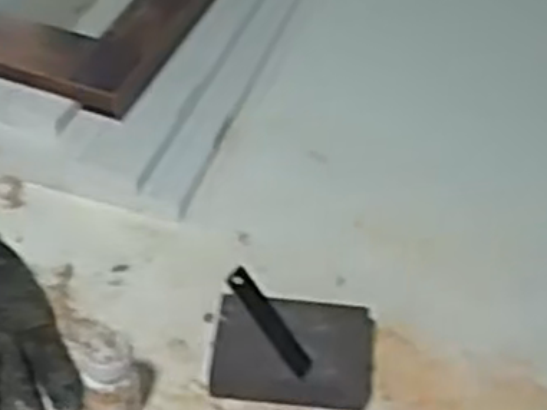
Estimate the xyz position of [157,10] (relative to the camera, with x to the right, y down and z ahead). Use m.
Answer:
(-0.093, -0.154, 0.855)

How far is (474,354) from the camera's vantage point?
0.680 metres

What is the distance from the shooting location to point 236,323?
66.2cm

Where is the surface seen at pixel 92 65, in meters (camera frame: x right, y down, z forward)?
(-0.138, -0.105, 0.810)

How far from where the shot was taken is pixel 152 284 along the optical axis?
2.312ft

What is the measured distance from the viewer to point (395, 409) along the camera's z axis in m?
0.645

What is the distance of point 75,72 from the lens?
80.5cm

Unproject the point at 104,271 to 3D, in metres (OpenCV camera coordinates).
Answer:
(-0.117, 0.046, 0.714)

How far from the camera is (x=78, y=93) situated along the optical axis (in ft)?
2.614

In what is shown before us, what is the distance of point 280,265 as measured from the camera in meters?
0.724

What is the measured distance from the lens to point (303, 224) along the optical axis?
78.6 cm

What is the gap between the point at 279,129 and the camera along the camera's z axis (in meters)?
0.851
